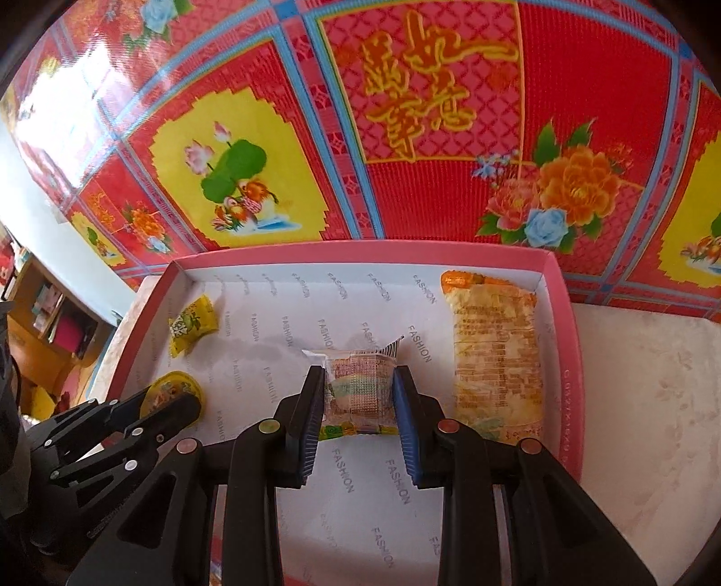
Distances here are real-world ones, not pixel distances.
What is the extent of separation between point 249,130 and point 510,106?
109mm

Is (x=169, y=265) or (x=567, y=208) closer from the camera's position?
(x=567, y=208)

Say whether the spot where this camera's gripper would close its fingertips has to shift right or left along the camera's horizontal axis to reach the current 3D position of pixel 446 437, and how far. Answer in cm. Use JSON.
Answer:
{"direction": "right", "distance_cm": 2.4}

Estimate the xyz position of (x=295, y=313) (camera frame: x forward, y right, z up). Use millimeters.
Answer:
(173, -41, -7)

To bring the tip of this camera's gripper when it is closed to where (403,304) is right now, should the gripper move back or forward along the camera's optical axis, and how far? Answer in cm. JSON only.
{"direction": "forward", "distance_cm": 2.7}

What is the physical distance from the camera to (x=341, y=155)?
0.352 feet

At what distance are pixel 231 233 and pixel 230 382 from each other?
0.327 ft

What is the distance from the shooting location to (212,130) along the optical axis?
0.103 metres

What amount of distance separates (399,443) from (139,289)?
13.30 inches

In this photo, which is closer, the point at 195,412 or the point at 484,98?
the point at 484,98

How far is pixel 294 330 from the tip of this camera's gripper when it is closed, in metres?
0.058

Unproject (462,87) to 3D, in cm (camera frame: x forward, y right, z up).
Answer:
(6.9, 3.5, 7.3)

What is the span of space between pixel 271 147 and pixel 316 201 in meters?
0.037

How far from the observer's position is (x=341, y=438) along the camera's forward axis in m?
0.124

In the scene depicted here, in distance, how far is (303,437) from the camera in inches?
2.95

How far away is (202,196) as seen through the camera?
0.147 meters

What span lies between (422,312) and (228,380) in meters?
0.127

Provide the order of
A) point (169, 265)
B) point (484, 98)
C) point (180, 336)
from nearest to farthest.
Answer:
point (484, 98), point (180, 336), point (169, 265)

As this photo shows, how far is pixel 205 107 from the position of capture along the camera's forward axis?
91mm

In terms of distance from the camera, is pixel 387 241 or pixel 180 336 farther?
pixel 180 336

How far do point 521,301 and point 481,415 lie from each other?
5.9 cm

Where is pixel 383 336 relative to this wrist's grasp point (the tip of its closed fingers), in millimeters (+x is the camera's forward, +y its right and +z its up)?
(19, 12, 18)

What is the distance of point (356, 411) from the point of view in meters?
0.112

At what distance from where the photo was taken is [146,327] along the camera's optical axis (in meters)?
0.181

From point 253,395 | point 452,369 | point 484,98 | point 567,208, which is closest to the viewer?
point 484,98

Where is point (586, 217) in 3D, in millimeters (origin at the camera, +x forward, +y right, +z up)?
(91, 103, 39)

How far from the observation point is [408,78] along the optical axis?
7.1 cm
